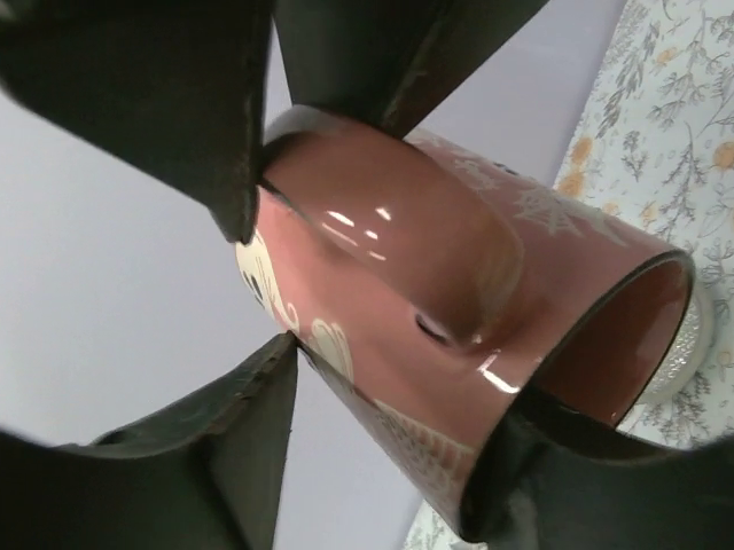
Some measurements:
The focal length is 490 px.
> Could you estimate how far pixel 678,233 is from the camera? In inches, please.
13.8 in
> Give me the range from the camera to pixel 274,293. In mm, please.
134 mm
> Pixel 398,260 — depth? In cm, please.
7.6 cm
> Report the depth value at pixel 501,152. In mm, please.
511 mm
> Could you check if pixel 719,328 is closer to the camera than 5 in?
nope
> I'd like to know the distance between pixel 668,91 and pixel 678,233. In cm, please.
13.3 cm
